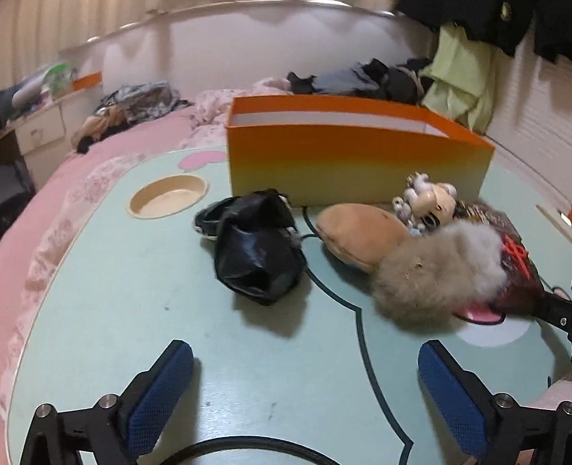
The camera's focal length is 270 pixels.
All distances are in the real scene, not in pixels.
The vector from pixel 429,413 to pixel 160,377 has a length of 10 centimeters.
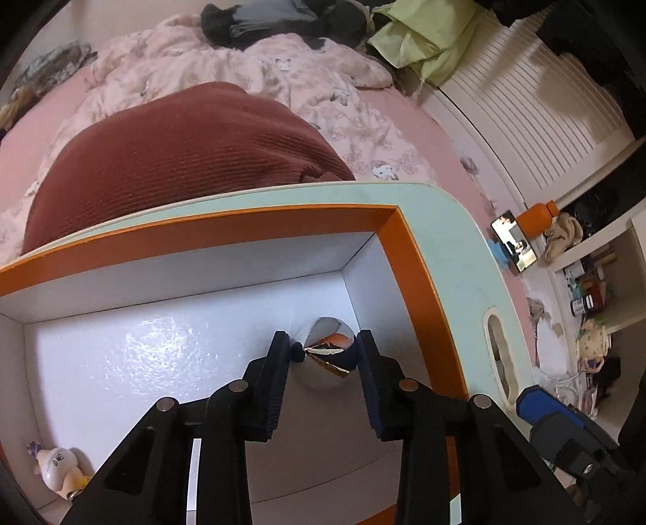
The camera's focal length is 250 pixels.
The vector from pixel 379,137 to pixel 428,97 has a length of 55 centimeters.
